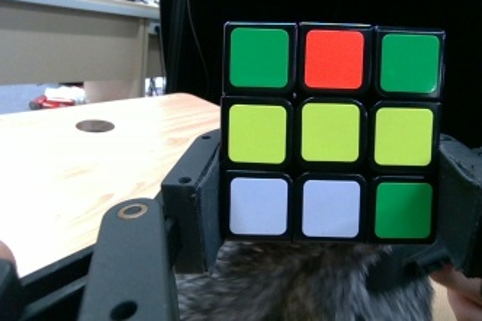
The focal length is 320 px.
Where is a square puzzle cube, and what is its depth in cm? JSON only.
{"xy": [334, 84], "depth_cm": 8.6}
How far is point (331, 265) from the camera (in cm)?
12.8
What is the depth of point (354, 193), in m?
0.088
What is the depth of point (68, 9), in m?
1.380
